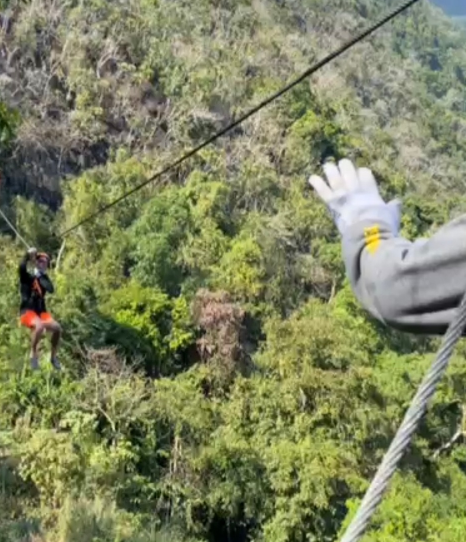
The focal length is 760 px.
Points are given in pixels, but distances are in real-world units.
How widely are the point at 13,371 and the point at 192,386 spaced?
314 cm

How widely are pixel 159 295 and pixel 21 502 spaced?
230 inches

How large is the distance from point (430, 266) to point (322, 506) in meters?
10.7

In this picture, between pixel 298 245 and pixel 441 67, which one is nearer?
pixel 298 245

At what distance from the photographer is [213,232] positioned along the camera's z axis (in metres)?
16.1

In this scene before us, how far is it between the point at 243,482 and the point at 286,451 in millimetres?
800

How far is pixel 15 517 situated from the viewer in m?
8.33

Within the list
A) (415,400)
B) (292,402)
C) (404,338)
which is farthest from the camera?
(404,338)

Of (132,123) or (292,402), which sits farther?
(132,123)

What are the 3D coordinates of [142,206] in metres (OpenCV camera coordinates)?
(-1.97, -1.40, 16.48)

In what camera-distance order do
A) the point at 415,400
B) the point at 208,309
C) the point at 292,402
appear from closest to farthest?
1. the point at 415,400
2. the point at 292,402
3. the point at 208,309

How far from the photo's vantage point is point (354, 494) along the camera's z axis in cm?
1149

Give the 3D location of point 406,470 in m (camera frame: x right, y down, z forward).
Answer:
(3.04, 3.50, 13.38)

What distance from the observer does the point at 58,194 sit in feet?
59.9

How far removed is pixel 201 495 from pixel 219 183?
8.22 m

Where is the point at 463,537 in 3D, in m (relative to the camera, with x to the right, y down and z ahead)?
(2.94, 3.40, 9.72)

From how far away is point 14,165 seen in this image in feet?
58.5

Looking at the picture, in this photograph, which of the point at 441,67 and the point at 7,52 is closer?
the point at 7,52

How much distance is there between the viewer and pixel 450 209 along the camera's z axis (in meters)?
26.1

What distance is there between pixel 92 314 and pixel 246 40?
20.3 meters

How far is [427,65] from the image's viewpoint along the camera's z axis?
72581mm

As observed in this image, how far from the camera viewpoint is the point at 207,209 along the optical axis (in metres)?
16.8

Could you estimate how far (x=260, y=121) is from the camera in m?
23.0
